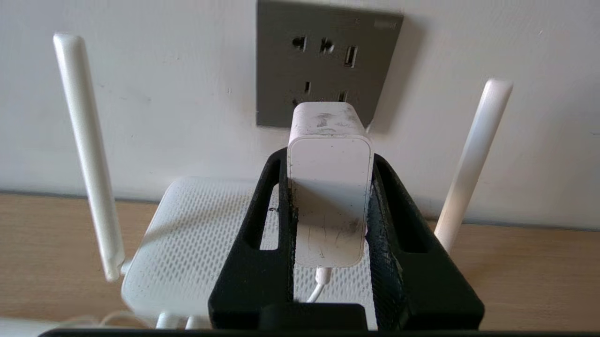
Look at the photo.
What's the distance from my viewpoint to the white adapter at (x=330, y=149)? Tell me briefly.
It's 10.6 cm away.

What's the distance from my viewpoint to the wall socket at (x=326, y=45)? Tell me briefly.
It's 19.9 cm away.

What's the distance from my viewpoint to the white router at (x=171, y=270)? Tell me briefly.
It's 22.2 cm away.

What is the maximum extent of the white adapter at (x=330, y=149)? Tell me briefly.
7.0 cm.

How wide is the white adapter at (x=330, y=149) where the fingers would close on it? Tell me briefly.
About 2.9 cm across.

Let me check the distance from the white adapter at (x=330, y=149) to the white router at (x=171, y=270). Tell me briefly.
Somewhere around 17.5 cm.

